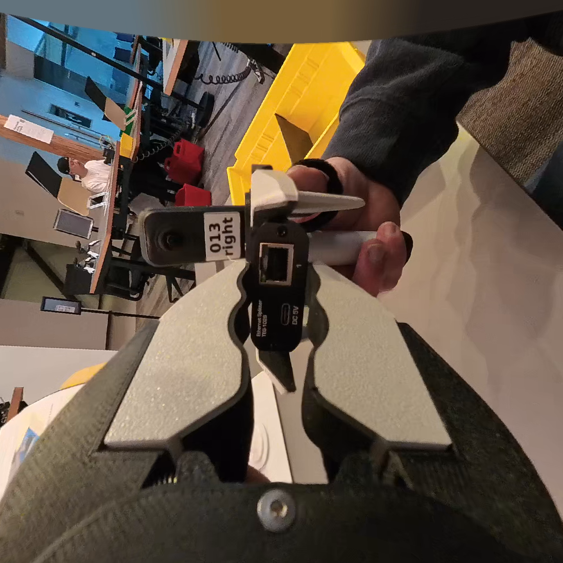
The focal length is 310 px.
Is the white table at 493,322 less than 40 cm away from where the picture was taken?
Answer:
Yes
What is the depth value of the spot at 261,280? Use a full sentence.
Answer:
The z-distance from the camera to the spot at 261,280 is 12.3 cm.
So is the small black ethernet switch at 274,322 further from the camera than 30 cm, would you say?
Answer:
No
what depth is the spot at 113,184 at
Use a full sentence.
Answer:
The z-distance from the camera to the spot at 113,184 is 250.5 cm.
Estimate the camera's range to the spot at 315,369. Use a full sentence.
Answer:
Along the camera's viewing axis, the spot at 315,369 is 7.7 cm out.
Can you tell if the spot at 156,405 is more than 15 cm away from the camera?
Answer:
No
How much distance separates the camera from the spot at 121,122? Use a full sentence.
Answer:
In this image, the depth of the spot at 121,122 is roughly 339.5 cm.
